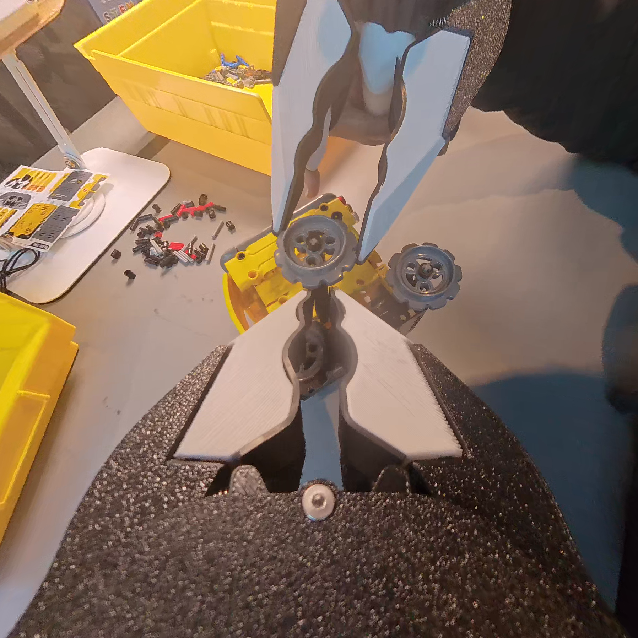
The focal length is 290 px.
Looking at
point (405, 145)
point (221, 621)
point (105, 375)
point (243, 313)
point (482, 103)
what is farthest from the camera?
point (105, 375)

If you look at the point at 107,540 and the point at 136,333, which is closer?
the point at 107,540

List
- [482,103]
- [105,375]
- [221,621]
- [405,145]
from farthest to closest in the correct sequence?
[105,375]
[482,103]
[405,145]
[221,621]

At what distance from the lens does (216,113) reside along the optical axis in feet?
1.004

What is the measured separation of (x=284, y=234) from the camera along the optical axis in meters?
0.140

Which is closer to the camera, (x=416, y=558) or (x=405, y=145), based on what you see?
(x=416, y=558)

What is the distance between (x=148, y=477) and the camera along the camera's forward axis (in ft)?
0.197

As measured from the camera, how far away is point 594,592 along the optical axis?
0.044 metres

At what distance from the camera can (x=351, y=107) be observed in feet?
0.602

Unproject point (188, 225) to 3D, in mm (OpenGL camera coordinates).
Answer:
(-153, 111, -342)

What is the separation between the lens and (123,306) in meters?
0.303

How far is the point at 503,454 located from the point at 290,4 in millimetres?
189

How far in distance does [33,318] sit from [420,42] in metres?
0.322

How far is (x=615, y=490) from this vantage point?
18.4cm

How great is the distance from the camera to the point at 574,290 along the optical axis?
244 mm

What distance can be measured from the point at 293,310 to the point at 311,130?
0.084 meters

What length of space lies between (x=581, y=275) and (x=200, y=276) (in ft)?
1.193

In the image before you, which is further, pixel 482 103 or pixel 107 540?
pixel 482 103

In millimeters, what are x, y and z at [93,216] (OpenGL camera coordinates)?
(-275, 125, -357)

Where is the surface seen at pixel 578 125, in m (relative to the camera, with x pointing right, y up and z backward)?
(0.222, 0.165, -0.239)

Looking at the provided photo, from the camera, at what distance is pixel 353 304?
119 millimetres

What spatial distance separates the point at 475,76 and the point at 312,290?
0.115 metres

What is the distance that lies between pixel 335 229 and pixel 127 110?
1.773 ft
